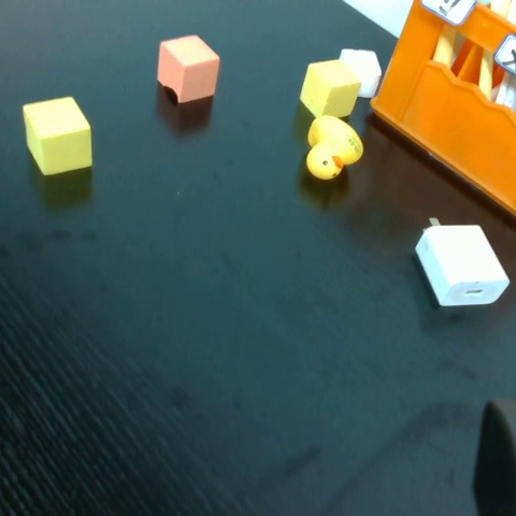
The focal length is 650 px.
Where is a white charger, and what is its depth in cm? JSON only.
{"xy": [461, 266], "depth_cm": 46.3}
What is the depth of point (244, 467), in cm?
36.2
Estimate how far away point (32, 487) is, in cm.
32.9
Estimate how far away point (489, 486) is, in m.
0.111
